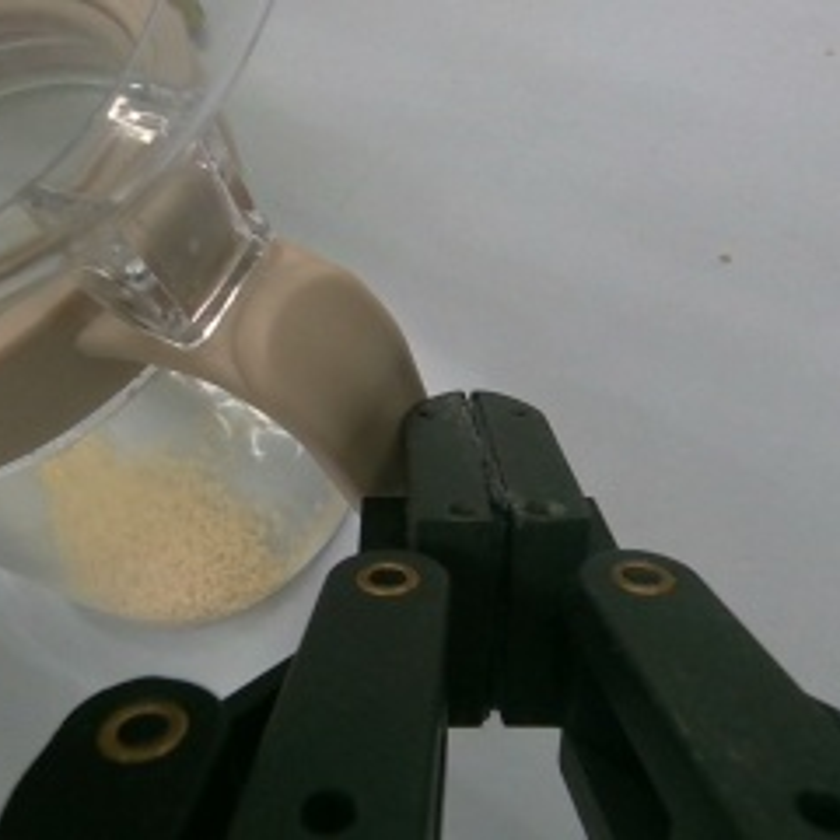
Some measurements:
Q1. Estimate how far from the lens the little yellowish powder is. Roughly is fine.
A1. approximately 17 cm

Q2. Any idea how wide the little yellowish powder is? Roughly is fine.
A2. approximately 4 cm

